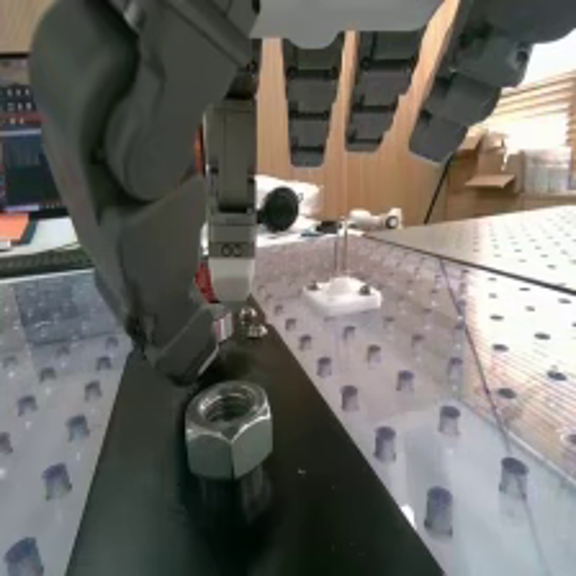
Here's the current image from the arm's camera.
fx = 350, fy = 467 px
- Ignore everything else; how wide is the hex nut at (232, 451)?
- about 0.018 meters
